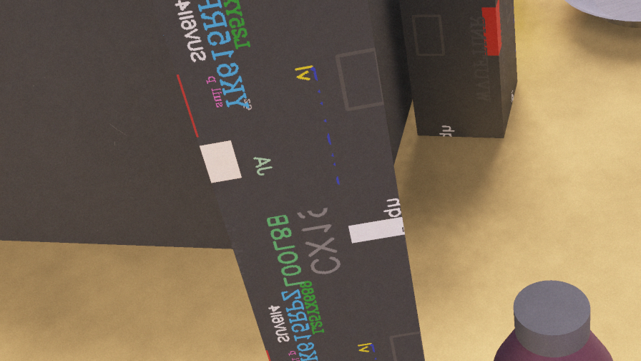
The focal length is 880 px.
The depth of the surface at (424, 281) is 55 cm.
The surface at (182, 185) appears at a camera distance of 58 cm.
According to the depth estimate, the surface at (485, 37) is 60 cm from the camera.
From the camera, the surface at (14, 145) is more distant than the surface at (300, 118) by 34 cm.
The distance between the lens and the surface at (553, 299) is 36 cm.
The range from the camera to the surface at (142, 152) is 57 cm.
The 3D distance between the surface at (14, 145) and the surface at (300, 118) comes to 40 cm.
